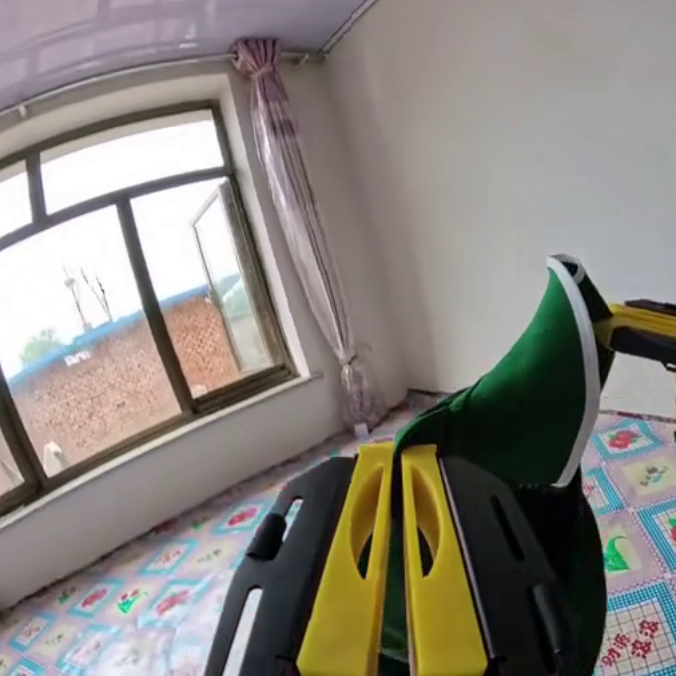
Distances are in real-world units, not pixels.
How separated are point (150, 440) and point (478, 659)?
6.471ft

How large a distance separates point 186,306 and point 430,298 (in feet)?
4.068

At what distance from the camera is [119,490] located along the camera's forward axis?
1507mm

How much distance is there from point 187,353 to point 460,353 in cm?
138.8

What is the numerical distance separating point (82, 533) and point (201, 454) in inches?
28.25

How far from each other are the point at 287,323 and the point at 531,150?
135.7cm

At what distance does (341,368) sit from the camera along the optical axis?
78.10 inches

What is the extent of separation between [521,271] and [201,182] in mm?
1647

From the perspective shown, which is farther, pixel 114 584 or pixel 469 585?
pixel 114 584

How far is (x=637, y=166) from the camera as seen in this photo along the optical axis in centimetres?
87.5

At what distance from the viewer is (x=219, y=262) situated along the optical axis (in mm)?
2026

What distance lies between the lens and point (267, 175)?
1896 mm

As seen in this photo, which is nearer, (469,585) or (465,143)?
(469,585)

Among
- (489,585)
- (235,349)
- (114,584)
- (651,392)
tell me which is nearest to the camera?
(489,585)

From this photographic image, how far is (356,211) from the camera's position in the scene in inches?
79.65

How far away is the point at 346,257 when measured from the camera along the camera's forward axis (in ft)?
6.536

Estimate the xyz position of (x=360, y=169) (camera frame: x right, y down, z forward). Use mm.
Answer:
(90, -905, 1957)

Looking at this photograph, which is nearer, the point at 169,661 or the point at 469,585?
the point at 469,585

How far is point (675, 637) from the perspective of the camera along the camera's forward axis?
1.048ft

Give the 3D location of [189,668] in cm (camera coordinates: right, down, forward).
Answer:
(-42.9, 78.4, 66.3)

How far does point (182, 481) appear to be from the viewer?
1.635 meters

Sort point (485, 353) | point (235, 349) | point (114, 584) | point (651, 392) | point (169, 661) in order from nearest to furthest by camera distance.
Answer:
1. point (169, 661)
2. point (651, 392)
3. point (114, 584)
4. point (485, 353)
5. point (235, 349)

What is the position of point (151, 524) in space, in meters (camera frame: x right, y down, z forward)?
(-0.938, 0.820, 1.550)
